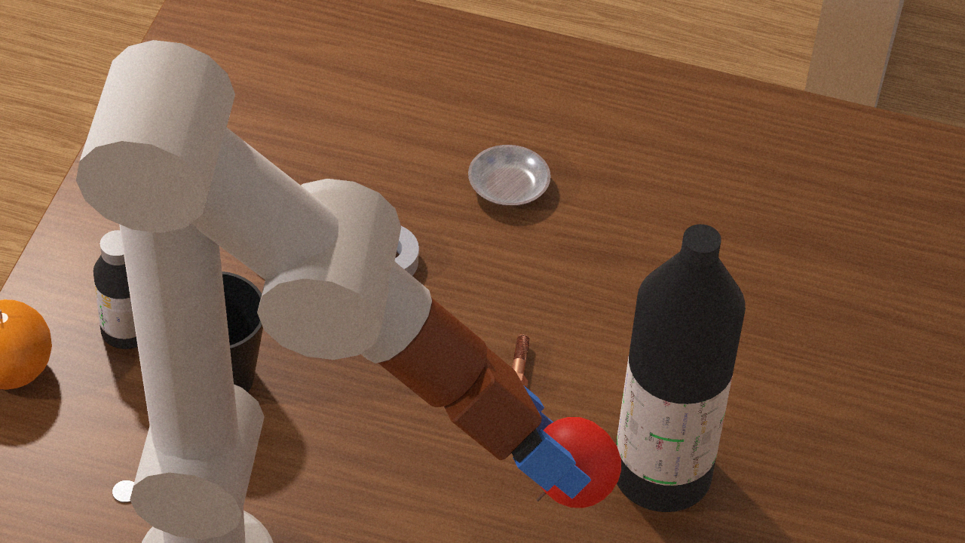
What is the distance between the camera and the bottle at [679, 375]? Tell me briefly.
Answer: The camera is 1.91 metres from the bottle at [679, 375].
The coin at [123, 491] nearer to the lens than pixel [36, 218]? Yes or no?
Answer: yes
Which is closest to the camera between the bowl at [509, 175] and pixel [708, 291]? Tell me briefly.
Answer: I'd say pixel [708, 291].
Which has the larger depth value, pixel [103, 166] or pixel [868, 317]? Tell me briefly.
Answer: Pixel [868, 317] lies farther out.
